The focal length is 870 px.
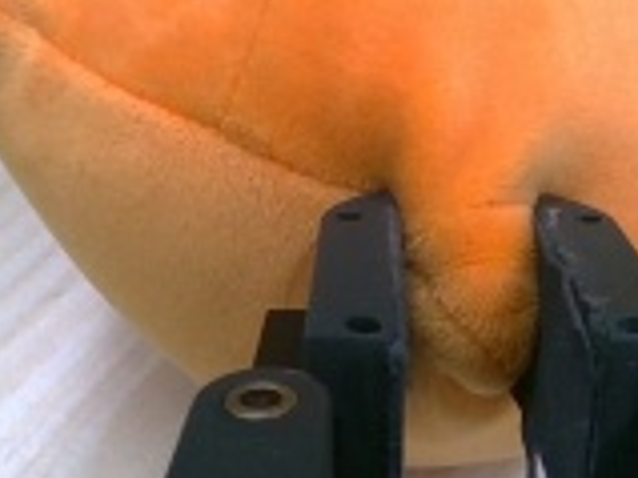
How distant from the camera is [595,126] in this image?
0.290ft

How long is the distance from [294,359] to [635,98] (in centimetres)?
4.5

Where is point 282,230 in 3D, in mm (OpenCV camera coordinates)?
(-4, -1, 94)

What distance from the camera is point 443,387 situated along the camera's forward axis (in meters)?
0.090

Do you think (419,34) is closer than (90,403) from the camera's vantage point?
Yes

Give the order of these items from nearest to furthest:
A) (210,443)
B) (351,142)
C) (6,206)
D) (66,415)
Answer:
(210,443), (351,142), (66,415), (6,206)

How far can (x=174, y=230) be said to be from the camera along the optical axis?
0.097m

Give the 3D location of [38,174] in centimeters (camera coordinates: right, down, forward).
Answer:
(-3.2, -0.7, 10.3)

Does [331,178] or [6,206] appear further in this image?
[6,206]

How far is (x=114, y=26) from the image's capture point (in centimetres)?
9.5

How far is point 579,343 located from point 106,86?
5.7 cm

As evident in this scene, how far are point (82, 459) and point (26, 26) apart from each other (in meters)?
0.095

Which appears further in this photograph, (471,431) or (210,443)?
(471,431)

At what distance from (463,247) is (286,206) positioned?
2.0 cm

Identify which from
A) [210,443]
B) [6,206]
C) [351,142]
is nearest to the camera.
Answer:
[210,443]

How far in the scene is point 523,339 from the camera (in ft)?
0.284

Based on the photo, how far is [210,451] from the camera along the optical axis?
0.065m

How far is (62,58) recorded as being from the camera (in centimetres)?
9.8

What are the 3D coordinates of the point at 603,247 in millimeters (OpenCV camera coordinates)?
(27, 1, 82)

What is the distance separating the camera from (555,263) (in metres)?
0.080

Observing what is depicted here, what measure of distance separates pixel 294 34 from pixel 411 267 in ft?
0.086

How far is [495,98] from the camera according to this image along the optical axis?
8.6 cm

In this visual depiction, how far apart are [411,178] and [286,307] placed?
2.0 cm
